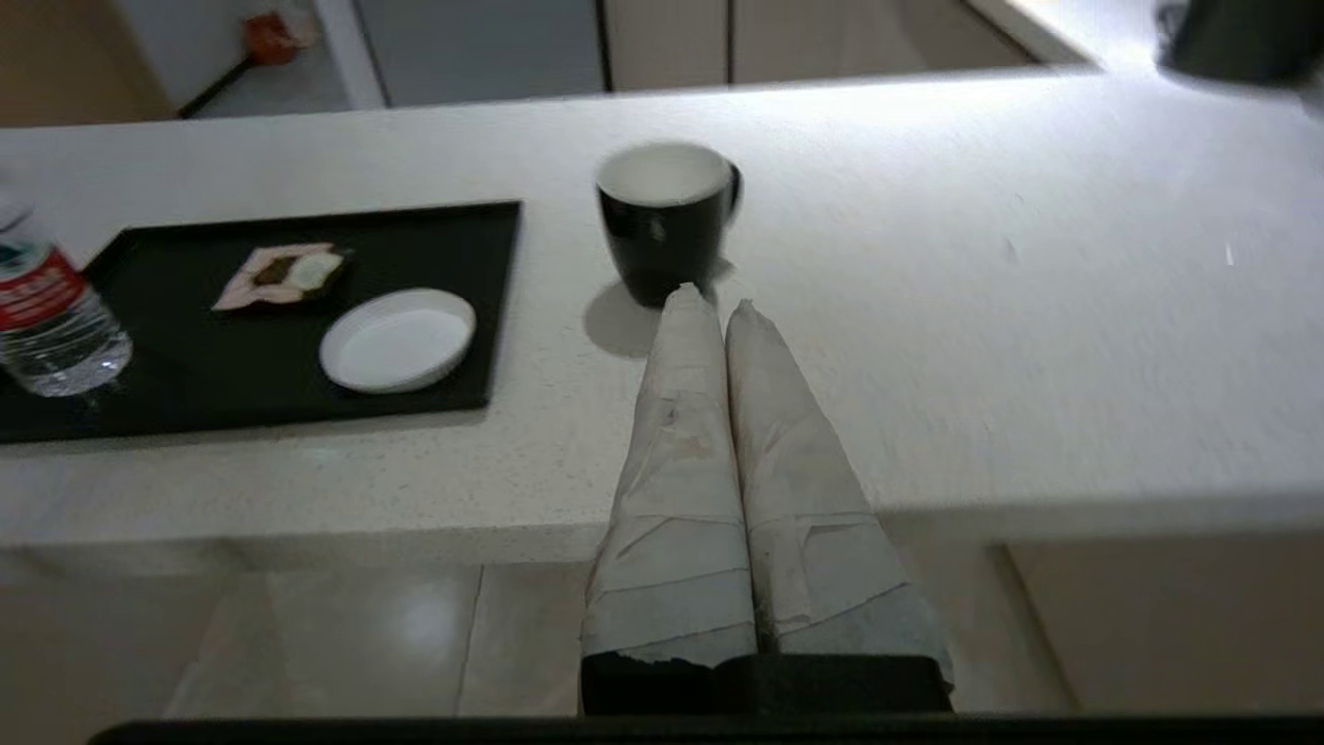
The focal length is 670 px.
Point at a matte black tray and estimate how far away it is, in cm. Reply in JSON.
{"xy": [222, 374], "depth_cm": 46.1}
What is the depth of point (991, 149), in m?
0.643
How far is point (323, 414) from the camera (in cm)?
42.2
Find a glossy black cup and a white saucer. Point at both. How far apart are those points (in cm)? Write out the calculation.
Glossy black cup: at (668, 184), depth ≈ 47.3 cm
White saucer: at (397, 343), depth ≈ 46.4 cm
Offset in the image plane ≈ 22.0 cm
Depth offset = 47.3 - 46.4 = 0.9 cm
Total distance = √(offset in the image plane² + depth offset²) = √(22.0² + 0.9²) = 22.0 cm
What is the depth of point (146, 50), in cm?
243.7
